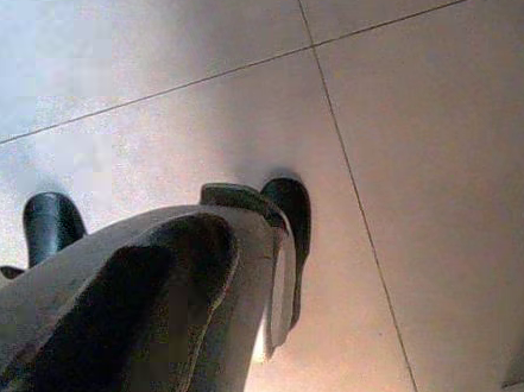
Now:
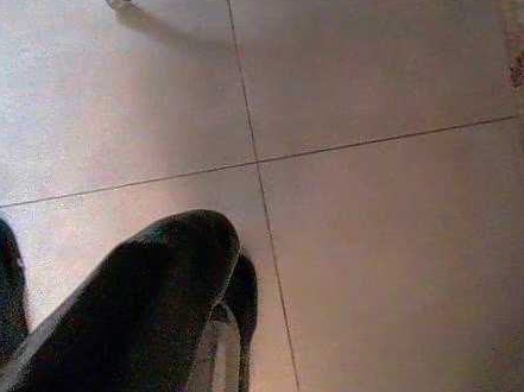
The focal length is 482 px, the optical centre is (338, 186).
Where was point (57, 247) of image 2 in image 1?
[133, 154]
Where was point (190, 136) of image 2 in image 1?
[243, 27]
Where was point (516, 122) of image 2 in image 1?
out of view
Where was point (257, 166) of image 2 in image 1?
[313, 51]
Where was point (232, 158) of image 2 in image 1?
[287, 45]
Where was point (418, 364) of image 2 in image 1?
[500, 234]
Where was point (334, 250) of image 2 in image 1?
[401, 127]
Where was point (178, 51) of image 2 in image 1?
out of view
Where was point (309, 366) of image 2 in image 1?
[389, 245]
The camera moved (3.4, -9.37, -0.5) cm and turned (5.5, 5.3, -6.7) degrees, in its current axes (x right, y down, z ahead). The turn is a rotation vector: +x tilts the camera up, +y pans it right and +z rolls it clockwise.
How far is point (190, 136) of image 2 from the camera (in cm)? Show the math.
Same point in image 1: (243, 27)
Lens distortion: small
With the camera's turn undone = (243, 27) rotated by (-5.5, -5.3, 6.7) degrees = (216, 62)
Shift in y = 62 - 136 = -74 px
Pixels from centre = 62 - 186 = -124 px
Depth = (focal length * move down - pixels from centre * move ahead) / shift = (482 * (-9.37) - (-124) * (-0.5)) / (-74) = (-4516.34 - 62) / (-74) = -4578.34 / (-74) = 61.9 cm
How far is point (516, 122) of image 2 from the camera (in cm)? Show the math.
Same point in image 1: out of view, so can't triangulate
Depth by eye: about 67.7 cm
